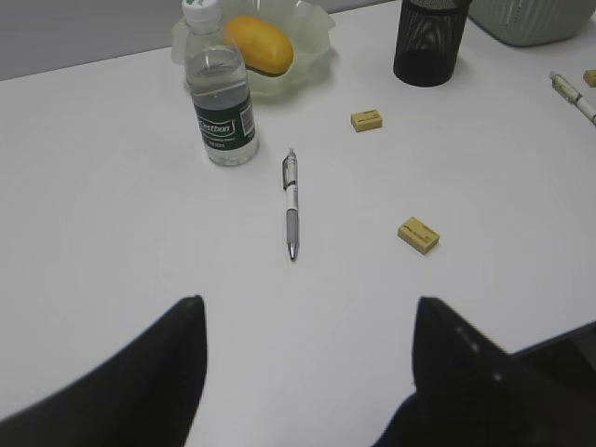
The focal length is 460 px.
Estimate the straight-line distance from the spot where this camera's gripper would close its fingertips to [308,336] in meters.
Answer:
0.264

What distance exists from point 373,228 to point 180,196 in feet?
0.668

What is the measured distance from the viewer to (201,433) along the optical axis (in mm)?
329

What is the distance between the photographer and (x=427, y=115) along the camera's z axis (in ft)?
1.818

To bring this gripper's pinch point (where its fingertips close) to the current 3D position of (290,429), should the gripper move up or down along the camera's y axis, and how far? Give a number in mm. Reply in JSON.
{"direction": "down", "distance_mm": 127}

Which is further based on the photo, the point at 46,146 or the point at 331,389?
the point at 46,146

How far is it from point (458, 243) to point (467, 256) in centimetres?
1.5

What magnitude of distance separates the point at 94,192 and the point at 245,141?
6.64 inches

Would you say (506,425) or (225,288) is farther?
(225,288)

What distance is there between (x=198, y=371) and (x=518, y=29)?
663 mm

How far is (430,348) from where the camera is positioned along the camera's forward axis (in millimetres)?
104

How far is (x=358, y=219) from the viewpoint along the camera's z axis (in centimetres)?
45.2

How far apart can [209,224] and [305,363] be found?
0.555ft

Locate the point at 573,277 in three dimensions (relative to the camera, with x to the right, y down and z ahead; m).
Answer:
(0.238, 0.061, 0.401)

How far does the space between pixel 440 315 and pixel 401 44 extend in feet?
1.743

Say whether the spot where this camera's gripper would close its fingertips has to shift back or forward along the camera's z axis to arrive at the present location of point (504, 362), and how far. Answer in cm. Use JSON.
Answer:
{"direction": "back", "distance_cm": 3.5}

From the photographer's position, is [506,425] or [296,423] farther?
[296,423]

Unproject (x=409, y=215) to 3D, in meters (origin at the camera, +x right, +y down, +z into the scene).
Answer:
(0.109, 0.009, 0.453)

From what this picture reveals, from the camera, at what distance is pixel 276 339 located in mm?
373

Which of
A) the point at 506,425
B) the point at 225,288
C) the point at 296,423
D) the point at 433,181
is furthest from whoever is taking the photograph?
the point at 433,181

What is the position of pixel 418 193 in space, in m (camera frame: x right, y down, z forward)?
(0.123, -0.014, 0.471)

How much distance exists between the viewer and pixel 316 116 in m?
0.559

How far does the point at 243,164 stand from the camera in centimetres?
50.9

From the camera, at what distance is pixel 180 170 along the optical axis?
506 mm

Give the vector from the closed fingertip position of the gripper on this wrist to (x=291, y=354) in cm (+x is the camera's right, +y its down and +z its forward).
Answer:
(-0.9, 8.5, 24.4)

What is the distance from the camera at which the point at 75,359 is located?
1.206 feet

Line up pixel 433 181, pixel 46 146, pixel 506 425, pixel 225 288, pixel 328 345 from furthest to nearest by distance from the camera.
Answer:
pixel 46 146 > pixel 433 181 > pixel 225 288 > pixel 328 345 > pixel 506 425
